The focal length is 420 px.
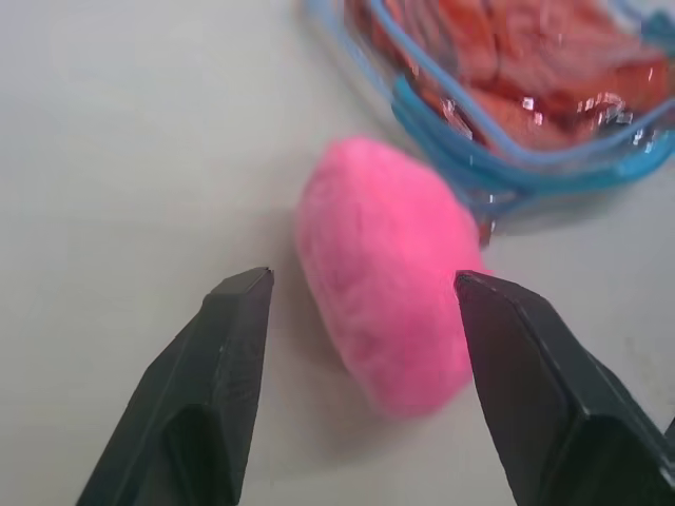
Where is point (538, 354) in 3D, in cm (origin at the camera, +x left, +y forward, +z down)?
(-3.1, 6.4, 1.6)

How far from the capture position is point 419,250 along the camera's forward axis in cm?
11.2

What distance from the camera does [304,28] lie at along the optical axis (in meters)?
0.221

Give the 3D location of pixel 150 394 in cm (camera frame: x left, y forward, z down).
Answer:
(2.7, 6.0, 2.0)

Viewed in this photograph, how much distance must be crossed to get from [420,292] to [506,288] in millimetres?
30

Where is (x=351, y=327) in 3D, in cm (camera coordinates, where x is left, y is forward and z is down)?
(-0.4, 11.4, 2.0)

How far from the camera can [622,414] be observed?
2.27 inches

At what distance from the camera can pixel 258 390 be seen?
81 millimetres

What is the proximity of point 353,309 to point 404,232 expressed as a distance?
2.5 cm

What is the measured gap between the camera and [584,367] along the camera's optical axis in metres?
0.062

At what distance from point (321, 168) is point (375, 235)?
3.6 cm

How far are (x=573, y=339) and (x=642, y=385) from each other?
0.149 m

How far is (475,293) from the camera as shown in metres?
0.090

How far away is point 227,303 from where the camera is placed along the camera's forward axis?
74 millimetres

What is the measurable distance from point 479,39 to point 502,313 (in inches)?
7.12

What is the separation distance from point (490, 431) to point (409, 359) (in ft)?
0.106

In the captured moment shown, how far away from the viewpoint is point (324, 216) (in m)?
0.124

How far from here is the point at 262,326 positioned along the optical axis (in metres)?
0.088

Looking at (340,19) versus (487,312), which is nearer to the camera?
(487,312)
